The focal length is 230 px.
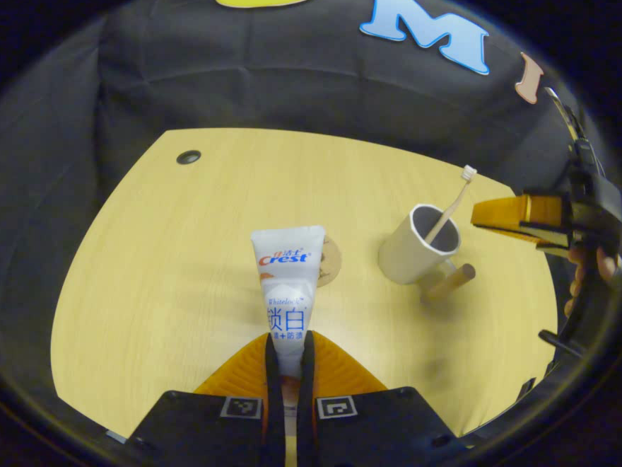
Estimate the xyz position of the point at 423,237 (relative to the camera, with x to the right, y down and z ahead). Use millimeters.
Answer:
(190, 7, 342)

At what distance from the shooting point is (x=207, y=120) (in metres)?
0.603

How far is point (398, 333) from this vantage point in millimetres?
291

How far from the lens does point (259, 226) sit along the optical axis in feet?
1.193

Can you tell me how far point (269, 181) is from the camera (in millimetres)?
435

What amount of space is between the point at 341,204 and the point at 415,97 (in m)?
0.512

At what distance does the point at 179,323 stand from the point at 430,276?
16.36 inches

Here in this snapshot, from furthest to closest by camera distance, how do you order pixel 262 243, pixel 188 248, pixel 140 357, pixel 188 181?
pixel 188 181 → pixel 188 248 → pixel 140 357 → pixel 262 243

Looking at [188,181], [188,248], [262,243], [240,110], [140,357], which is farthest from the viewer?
[240,110]

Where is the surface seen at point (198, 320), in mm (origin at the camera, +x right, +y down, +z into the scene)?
(-150, 134, 254)

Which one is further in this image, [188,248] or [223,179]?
[223,179]

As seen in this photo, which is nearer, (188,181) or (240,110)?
(188,181)

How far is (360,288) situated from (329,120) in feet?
1.916

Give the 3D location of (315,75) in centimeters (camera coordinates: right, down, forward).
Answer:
(2.9, -52.7, 50.2)

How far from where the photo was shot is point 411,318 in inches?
12.17

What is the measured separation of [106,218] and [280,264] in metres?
0.438

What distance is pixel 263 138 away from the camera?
0.538 meters

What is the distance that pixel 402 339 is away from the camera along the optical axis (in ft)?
0.937

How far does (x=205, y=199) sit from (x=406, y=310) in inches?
16.26

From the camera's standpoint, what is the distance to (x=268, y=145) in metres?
0.518

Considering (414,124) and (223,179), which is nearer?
(223,179)

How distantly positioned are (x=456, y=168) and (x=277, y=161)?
62.2 centimetres

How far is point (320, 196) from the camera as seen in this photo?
0.431 m
